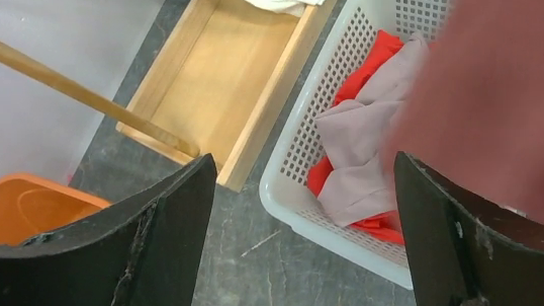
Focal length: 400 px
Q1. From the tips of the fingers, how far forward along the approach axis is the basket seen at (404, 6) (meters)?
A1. Approximately 0.379 meters.

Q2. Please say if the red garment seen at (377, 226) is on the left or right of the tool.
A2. Right, as far as I can tell.

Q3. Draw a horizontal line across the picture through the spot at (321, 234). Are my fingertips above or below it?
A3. The fingertips appear above the spot at (321, 234) in the picture.

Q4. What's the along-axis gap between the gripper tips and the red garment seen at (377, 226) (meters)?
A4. The red garment seen at (377, 226): 0.117 meters.

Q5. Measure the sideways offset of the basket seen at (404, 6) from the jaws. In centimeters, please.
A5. Roughly 13.6 centimeters to the right for the basket seen at (404, 6).

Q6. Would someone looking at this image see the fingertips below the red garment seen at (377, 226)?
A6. No.

